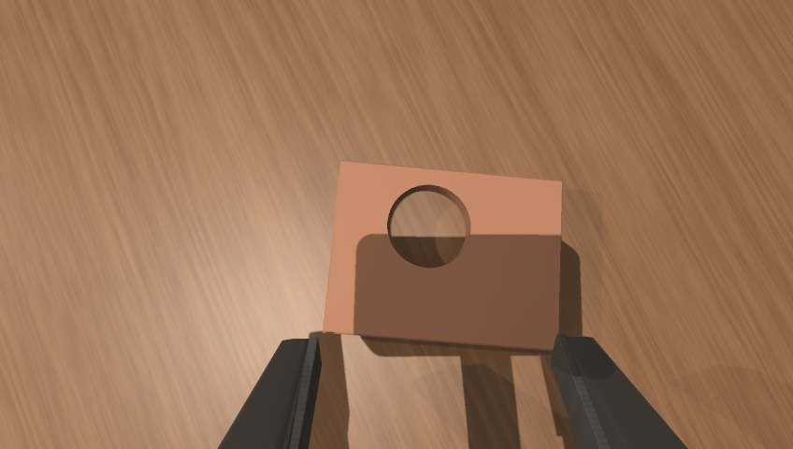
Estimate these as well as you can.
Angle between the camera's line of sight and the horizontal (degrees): 80
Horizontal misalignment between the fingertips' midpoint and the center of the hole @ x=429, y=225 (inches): 1.4
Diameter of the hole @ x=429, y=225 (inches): 1.0
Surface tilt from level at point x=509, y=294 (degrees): 0
